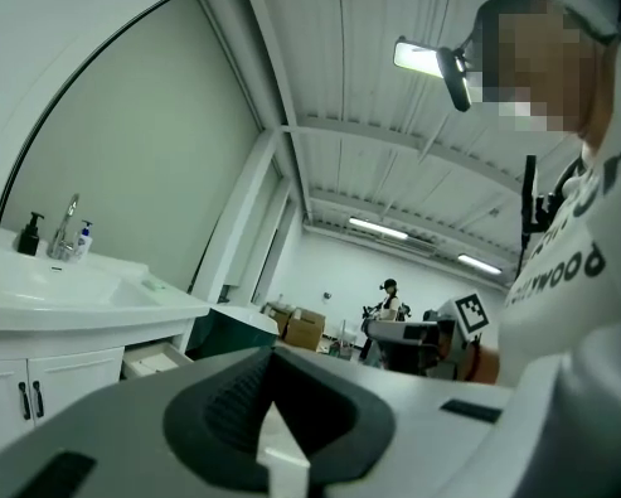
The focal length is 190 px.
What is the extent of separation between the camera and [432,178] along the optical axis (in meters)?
2.31

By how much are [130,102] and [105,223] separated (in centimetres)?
65.6

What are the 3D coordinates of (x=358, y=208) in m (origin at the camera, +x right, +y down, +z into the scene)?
(0.846, -0.702, 3.337)

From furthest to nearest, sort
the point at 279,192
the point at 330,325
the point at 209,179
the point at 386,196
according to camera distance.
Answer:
the point at 330,325, the point at 386,196, the point at 279,192, the point at 209,179

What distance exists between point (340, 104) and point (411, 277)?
3901mm

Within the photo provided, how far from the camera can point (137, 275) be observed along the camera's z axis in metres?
0.71

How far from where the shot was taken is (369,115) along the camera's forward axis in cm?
175.6

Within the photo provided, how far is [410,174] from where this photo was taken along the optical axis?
239.6cm

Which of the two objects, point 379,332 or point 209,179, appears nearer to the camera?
point 379,332

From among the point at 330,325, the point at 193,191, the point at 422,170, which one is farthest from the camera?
the point at 330,325

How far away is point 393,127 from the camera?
1.82 meters

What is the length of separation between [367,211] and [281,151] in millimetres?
1805

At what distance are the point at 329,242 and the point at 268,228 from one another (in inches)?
84.62

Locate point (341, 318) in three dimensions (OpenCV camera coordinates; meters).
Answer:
(0.733, 1.541, 4.167)

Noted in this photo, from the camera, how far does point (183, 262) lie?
135.2cm

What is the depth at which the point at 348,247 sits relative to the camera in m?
4.48

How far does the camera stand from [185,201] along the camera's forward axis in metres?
1.19

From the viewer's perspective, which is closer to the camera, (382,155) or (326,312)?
(382,155)

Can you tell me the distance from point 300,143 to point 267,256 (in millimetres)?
1914

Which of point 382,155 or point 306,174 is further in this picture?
point 306,174

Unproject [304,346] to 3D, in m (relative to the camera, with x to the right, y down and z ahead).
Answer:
(-0.061, 1.523, 2.807)

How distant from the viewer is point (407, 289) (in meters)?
4.25

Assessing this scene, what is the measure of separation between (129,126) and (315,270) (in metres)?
4.06
